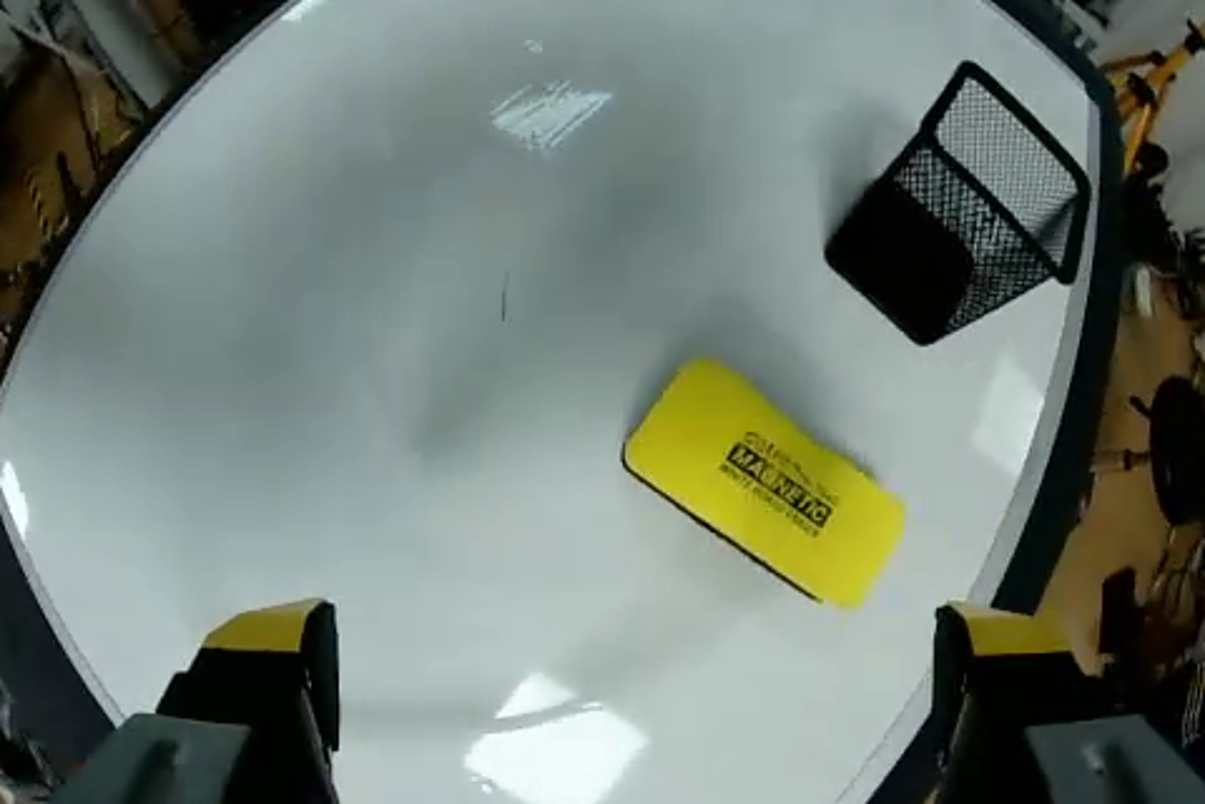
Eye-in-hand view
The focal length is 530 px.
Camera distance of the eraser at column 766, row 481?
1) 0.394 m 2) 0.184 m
2) 0.184 m
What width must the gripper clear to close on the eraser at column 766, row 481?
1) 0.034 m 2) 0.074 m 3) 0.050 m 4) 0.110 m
3) 0.050 m
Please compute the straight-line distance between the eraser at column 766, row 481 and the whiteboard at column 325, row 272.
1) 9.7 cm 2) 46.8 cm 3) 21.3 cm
3) 21.3 cm
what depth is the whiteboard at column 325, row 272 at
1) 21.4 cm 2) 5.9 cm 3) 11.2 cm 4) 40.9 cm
1) 21.4 cm
